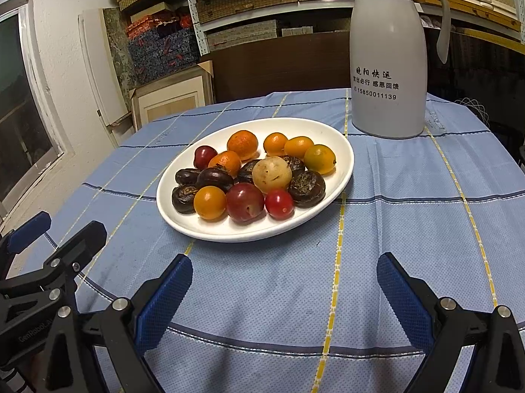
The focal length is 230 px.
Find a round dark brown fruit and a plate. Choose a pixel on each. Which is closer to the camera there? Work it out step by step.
Round dark brown fruit: at (307, 188), depth ≈ 23.5 cm
Plate: at (307, 128), depth ≈ 35.3 cm
Depths: 23.5 < 35.3
Closer: round dark brown fruit
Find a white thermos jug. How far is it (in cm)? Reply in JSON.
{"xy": [389, 61], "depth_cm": 27.5}
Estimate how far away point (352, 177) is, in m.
0.288
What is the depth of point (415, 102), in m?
0.307
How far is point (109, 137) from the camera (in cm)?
113.9
